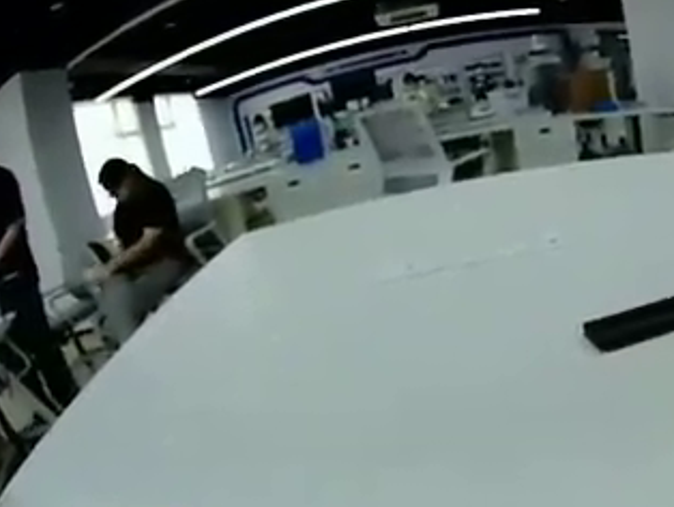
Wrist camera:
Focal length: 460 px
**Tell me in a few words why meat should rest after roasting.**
So it keeps its juices.

**What's the distance to pixel 580,368 from the camera position? (in metres) Reply in plain English.**
I'd say 0.311 m.

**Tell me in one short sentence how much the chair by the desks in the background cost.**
I can't tell the chair's price from a photo.

**Estimate the distance between the camera and the white table at 385,437. (in metres) Reply in plain English.**
Roughly 0.315 m.

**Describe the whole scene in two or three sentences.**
This is a tilted, slightly blurry view of an office or lab, with a large, mostly empty white tabletop filling the foreground and a black object at its right edge. On the left, a person in dark clothing sits looking down, and another person is partly visible at the edge of the picture. Cluttered white desks, a chair and a blue object are in the background, under a dark ceiling with long strip lights.

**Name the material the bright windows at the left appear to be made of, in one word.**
Glass

**Could you work out the distance between the spot at 657,319 and the white table at 385,437? (in metres) Reply in plain English.**
~0.255 m

